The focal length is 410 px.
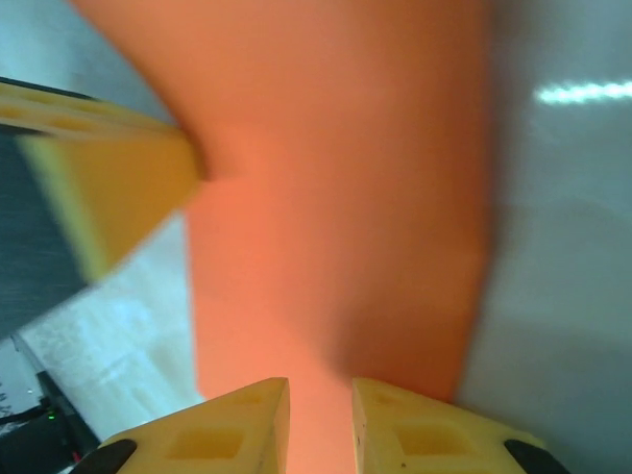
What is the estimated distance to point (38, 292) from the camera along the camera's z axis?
0.251 ft

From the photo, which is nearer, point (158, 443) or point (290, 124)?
point (158, 443)

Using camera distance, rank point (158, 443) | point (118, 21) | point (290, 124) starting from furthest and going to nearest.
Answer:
point (118, 21), point (290, 124), point (158, 443)

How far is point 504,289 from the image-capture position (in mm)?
64

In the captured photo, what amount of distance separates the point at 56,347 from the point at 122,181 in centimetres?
37.1

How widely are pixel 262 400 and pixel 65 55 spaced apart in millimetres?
157

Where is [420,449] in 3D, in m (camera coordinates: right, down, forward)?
(0.018, 0.037, 0.071)

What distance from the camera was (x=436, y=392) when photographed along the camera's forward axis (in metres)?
0.079

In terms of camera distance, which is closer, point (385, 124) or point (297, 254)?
point (385, 124)

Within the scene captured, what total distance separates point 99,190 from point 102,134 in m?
0.014

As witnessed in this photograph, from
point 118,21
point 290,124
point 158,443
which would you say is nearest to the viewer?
point 158,443

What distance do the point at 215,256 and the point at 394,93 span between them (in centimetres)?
7.7

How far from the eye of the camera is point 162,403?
0.203m

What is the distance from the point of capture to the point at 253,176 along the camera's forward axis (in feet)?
0.322

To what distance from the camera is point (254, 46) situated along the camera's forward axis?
3.35 inches

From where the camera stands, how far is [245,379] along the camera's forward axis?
13.2cm

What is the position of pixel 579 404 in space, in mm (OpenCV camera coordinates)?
(40, 25, 60)

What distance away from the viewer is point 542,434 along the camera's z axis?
0.066 metres

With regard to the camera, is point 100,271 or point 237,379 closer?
point 100,271

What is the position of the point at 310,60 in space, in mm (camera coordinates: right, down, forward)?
(-1, -32, 76)

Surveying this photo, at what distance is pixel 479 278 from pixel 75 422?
466mm

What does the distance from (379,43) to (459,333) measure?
0.051 meters

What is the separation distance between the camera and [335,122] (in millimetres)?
76
